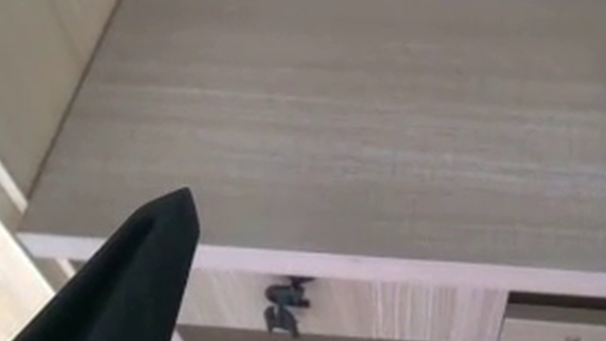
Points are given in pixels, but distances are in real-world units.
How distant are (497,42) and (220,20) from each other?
0.202 metres

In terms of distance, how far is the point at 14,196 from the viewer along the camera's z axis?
0.462 meters

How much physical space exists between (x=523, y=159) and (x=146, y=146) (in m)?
0.241

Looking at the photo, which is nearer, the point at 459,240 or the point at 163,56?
the point at 459,240

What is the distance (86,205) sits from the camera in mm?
461

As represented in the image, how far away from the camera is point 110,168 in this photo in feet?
1.570

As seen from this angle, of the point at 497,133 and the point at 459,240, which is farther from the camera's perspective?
the point at 497,133

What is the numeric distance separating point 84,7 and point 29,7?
0.067 meters

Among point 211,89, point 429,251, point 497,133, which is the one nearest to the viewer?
point 429,251

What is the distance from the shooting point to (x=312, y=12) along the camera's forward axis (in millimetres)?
557

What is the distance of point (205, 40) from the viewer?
546 millimetres

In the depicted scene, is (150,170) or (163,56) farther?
(163,56)

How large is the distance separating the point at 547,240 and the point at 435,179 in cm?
7.9

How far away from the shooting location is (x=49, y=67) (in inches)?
19.44

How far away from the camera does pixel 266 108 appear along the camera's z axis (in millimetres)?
498

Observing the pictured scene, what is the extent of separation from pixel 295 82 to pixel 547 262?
0.698 feet

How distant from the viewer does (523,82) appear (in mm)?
496

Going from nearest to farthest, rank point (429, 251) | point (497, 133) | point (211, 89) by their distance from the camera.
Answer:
1. point (429, 251)
2. point (497, 133)
3. point (211, 89)

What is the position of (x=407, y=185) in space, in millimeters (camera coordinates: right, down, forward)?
(63, 10, 448)

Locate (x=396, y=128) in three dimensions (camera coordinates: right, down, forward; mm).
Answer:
(60, -26, 478)

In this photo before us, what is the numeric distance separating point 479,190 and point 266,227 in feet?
0.429

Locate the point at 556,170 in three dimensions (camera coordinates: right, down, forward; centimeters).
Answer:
(15.8, 0.0, 44.6)

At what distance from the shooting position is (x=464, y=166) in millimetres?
453
